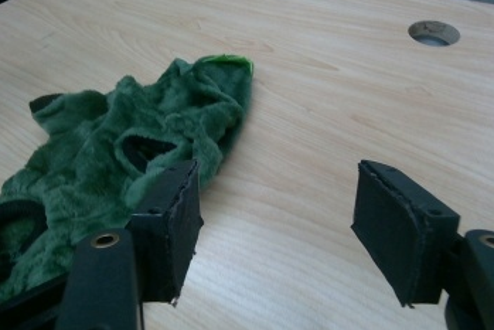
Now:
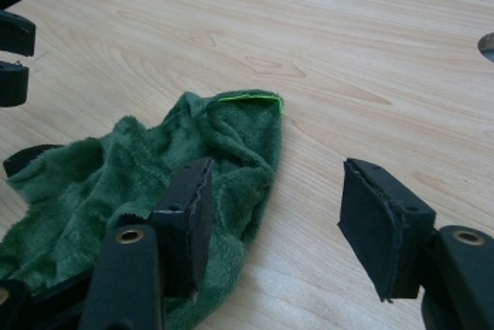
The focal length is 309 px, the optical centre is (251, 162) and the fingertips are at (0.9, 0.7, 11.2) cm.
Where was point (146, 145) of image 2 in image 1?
[144, 94]
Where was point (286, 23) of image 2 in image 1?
[259, 12]
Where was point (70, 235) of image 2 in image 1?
[86, 151]
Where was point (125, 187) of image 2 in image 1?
[128, 122]
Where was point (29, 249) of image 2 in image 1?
[51, 165]
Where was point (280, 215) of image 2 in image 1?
[248, 144]
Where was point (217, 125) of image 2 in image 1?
[201, 78]
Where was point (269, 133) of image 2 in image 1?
[242, 86]
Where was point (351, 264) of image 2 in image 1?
[301, 174]
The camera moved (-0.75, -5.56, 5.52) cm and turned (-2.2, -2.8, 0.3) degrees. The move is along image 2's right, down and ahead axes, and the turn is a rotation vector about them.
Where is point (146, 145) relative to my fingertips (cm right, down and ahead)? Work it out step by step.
Same point in image 1: (144, 94)
Lens distortion: small
Without the rotation = (144, 94) rotated by (2.2, 2.8, -0.3) degrees = (159, 83)
Shift in y = 83 - 145 = -62 px
Pixels from centre = 83 - 162 = -79 px
Depth = (focal length * move down - pixels from centre * move ahead) / shift = (309 * (-5.56) - (-79) * 5.52) / (-62) = (-1718.04 - (-436.08)) / (-62) = -1281.96 / (-62) = 20.7 cm
Right of the camera = (x - centre x) * depth / focal length = (146 - 251) * 20.7 / 309 = -7.0 cm
Down from the camera = (y - centre y) * depth / focal length = (145 - 162) * 20.7 / 309 = -1.1 cm
From the fingertips = (right, down, depth) - fingertips = (-7.0, -1.1, 20.7) - (0.9, 0.7, 11.2) = (-7.9, -1.8, 9.5) cm
Would the fingertips close on that exact spot? no
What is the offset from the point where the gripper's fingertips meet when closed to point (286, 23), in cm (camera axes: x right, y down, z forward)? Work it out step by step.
Same point in image 1: (259, 12)
Lens distortion: small
Without the rotation = (259, 12) rotated by (2.2, 2.8, -0.3) degrees = (274, -3)
Shift in y = -3 - 23 = -26 px
Pixels from centre = -3 - 162 = -165 px
Depth = (focal length * move down - pixels from centre * move ahead) / shift = (309 * (-5.56) - (-165) * 5.52) / (-26) = (-1718.04 - (-910.8)) / (-26) = -807.24 / (-26) = 31.0 cm
Right of the camera = (x - centre x) * depth / focal length = (286 - 251) * 31.0 / 309 = 3.5 cm
Down from the camera = (y - centre y) * depth / focal length = (23 - 162) * 31.0 / 309 = -13.9 cm
From the fingertips = (right, down, depth) - fingertips = (3.5, -13.9, 31.0) - (0.9, 0.7, 11.2) = (2.6, -14.6, 19.8) cm
Would the fingertips close on that exact spot? no
